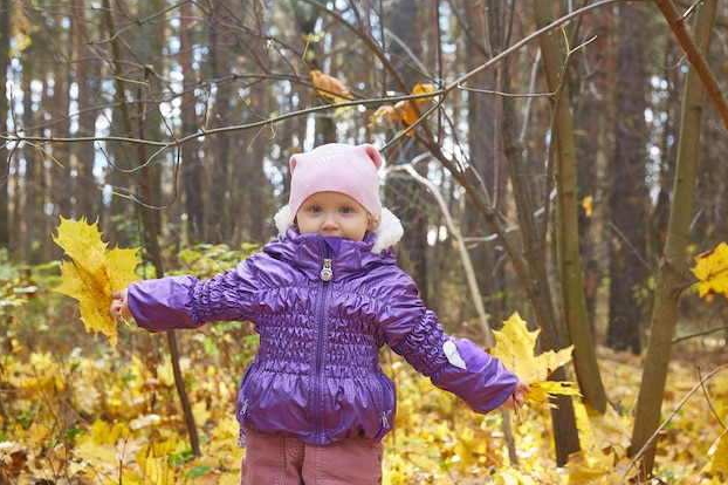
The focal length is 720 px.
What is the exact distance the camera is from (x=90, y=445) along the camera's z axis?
326 centimetres

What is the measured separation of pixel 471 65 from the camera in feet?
27.6

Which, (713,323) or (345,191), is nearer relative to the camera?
(345,191)

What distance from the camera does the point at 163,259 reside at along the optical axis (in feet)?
15.8

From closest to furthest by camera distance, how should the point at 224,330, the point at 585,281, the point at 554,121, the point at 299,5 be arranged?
the point at 554,121 < the point at 224,330 < the point at 299,5 < the point at 585,281

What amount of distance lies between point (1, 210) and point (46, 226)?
26.2 ft

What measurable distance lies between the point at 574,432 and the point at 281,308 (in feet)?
5.79

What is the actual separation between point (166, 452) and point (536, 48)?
127 inches

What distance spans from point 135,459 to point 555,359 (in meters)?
2.21

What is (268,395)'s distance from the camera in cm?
200

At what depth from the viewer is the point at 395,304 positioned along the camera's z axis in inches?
81.9

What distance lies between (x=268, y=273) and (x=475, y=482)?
171cm

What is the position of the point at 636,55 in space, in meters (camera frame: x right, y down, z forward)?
(3.85, -2.64, 10.24)

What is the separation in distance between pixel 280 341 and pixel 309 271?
22 cm

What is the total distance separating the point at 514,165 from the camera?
319 centimetres

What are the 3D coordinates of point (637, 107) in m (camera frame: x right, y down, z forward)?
(3.88, -1.92, 10.28)

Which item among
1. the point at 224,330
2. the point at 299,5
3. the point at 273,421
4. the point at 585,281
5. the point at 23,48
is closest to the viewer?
the point at 273,421

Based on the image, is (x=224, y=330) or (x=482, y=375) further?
(x=224, y=330)

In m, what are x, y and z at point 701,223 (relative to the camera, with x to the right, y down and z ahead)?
(5.48, -0.31, 11.73)

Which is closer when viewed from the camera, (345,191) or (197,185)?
(345,191)

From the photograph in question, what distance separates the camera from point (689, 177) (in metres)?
3.06

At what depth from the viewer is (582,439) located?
339 cm

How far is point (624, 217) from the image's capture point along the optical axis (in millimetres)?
10109
